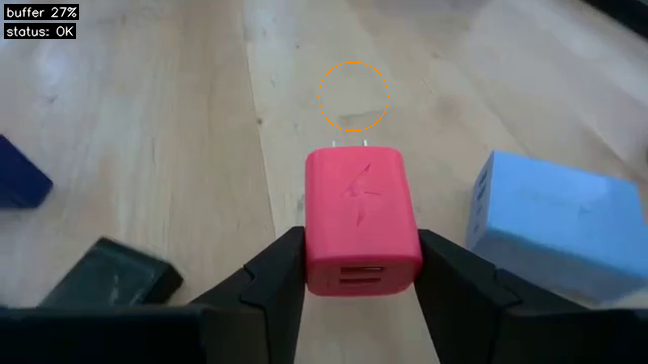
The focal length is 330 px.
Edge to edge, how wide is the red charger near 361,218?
about 29 mm
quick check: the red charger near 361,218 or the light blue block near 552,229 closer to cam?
the red charger
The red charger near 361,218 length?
about 45 mm
